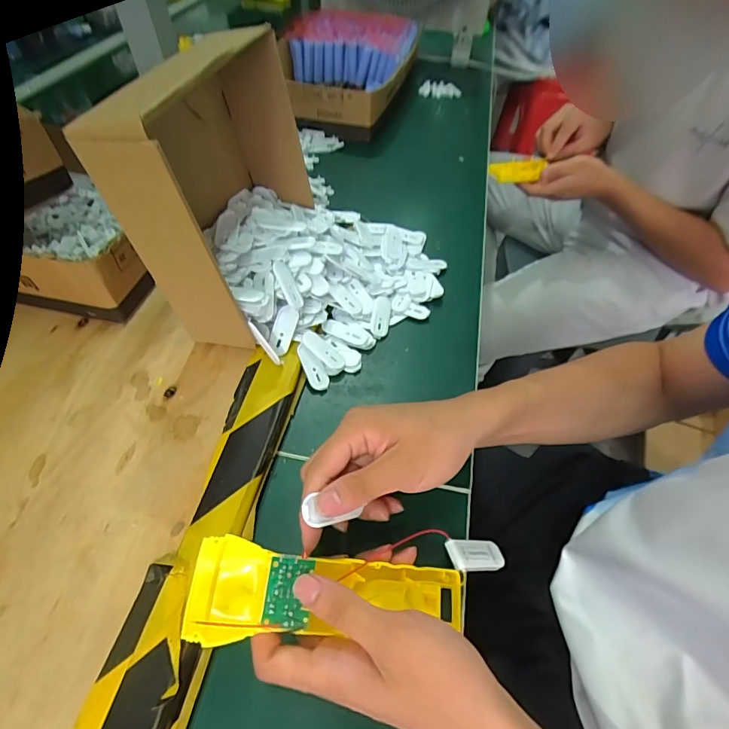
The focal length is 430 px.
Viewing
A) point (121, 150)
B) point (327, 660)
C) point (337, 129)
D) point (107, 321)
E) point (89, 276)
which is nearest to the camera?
point (327, 660)

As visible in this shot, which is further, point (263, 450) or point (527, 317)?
point (527, 317)

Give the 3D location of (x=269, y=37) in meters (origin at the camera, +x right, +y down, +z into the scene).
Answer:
(-0.079, -0.273, 0.358)

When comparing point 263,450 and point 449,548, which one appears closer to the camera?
point 449,548

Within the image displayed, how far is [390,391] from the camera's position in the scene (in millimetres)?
400

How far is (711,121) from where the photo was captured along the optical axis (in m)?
0.614

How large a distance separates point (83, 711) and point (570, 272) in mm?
795

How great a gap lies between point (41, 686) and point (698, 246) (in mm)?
877

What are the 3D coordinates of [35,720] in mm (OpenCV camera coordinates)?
(-184, 199, 240)

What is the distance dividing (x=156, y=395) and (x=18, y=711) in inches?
8.45

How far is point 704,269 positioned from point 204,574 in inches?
30.32

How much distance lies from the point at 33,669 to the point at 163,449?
148 mm

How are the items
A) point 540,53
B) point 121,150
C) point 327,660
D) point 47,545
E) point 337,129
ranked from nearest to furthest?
1. point 327,660
2. point 121,150
3. point 47,545
4. point 337,129
5. point 540,53

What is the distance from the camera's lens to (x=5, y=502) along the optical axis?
0.315m

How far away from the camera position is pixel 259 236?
0.410 meters

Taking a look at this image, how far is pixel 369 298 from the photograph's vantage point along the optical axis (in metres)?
0.455

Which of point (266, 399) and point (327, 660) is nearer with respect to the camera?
point (327, 660)

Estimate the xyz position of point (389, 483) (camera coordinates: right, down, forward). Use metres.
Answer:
(0.016, 0.074, 0.268)

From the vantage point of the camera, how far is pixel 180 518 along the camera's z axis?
310mm

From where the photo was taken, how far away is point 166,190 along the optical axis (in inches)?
10.76

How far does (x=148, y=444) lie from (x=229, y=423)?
0.211 ft

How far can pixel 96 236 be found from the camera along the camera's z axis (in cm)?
44.0

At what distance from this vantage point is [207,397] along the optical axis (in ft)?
1.229
